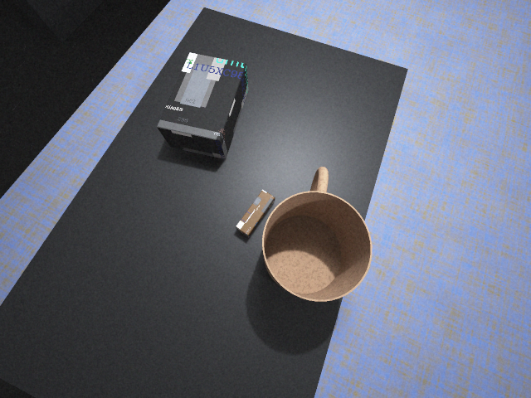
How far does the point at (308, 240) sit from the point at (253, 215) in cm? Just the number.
6.9
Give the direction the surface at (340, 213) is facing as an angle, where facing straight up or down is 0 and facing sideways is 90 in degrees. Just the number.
90
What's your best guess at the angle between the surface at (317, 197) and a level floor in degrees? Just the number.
90
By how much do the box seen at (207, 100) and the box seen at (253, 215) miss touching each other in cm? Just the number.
6.7
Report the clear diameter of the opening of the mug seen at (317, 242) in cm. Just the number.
8.8
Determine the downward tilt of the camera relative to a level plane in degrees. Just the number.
72
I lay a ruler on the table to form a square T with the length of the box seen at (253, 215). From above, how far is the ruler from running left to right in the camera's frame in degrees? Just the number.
33
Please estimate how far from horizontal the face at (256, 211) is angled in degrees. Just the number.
0
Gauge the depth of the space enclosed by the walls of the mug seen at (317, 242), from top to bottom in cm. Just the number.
7.9
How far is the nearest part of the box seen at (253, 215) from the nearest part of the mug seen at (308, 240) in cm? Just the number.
1.7
